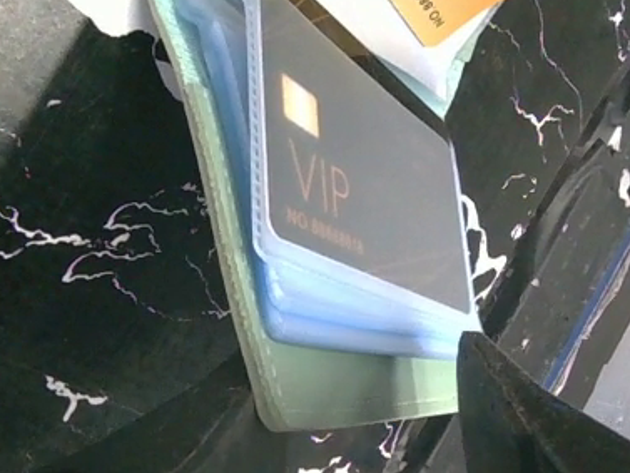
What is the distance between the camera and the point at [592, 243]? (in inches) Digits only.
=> 12.7
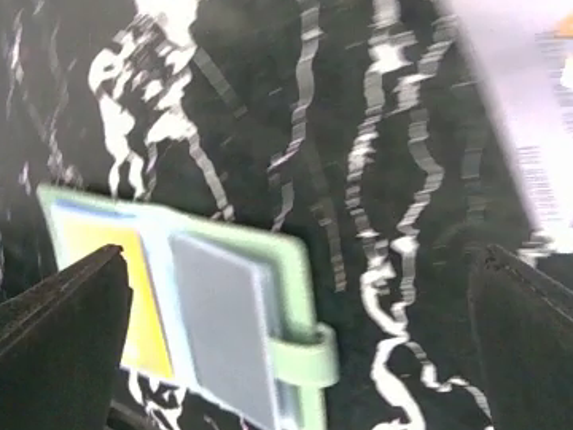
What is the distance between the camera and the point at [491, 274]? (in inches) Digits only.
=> 5.3
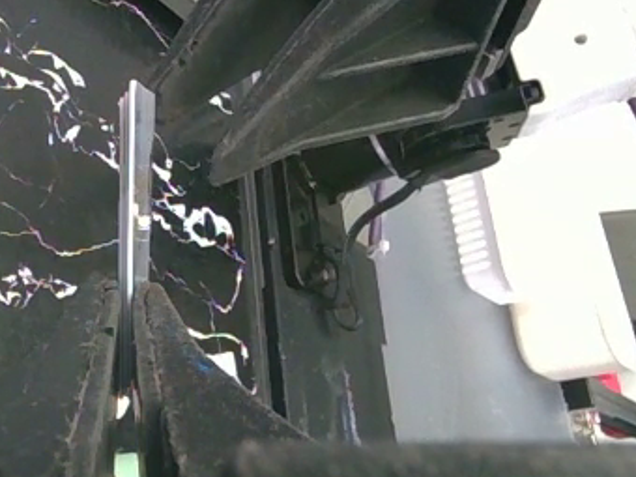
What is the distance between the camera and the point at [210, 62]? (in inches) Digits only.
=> 8.7
